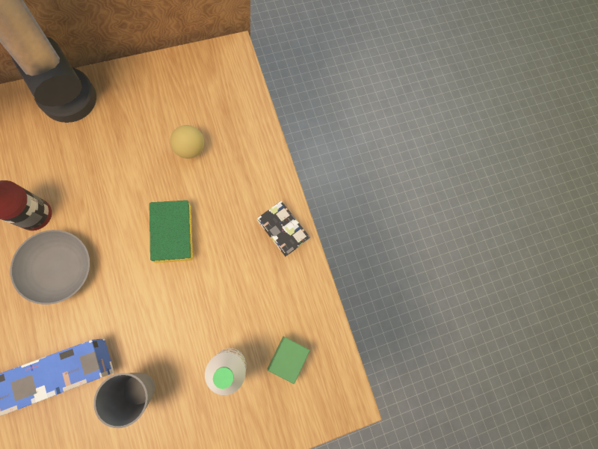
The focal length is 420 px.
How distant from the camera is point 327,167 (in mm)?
1919

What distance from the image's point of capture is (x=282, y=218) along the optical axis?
2.807ft

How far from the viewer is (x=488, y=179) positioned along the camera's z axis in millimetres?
1995

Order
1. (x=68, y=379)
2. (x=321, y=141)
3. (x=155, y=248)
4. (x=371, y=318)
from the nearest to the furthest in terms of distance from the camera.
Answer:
(x=68, y=379) < (x=155, y=248) < (x=371, y=318) < (x=321, y=141)

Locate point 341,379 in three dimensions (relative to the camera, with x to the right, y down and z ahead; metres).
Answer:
(0.083, 0.300, 0.819)

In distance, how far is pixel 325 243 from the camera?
1.84 metres

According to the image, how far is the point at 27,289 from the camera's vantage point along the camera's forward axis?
2.547 feet

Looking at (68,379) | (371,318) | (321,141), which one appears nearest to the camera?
(68,379)

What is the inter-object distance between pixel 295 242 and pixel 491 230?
140.5cm

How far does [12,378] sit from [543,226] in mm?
2065

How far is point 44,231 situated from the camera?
789mm

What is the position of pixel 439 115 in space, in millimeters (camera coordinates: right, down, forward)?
(678, -524, 2042)

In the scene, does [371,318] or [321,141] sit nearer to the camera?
[371,318]

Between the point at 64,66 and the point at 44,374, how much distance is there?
537 millimetres

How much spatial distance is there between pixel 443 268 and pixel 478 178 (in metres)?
0.47

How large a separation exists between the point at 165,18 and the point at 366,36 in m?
1.46

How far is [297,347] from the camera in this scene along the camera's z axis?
78.0 centimetres

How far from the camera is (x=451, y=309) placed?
6.024 ft

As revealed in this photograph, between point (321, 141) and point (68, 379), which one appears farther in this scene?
point (321, 141)

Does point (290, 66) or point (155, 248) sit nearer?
point (155, 248)

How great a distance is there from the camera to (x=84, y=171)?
85.4 centimetres

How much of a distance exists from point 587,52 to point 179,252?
2436 mm

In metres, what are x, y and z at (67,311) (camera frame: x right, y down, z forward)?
(-0.432, 0.163, 0.792)
